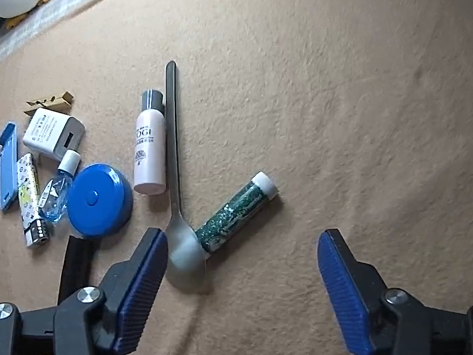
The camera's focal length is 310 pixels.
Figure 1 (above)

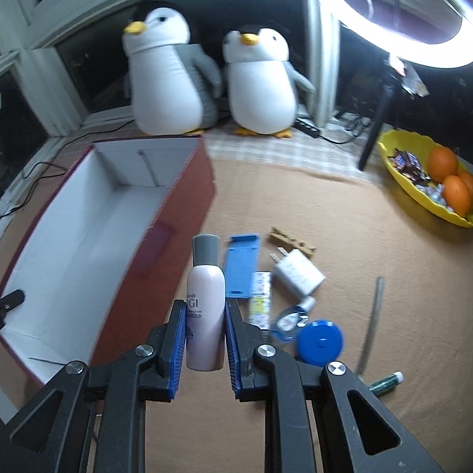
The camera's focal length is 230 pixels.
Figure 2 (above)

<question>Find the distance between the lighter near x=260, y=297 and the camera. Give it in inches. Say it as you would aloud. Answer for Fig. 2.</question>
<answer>nine inches</answer>
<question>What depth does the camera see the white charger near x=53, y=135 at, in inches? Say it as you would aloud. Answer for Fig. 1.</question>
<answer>eight inches</answer>
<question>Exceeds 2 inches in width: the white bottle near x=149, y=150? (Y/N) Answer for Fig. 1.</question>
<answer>N</answer>
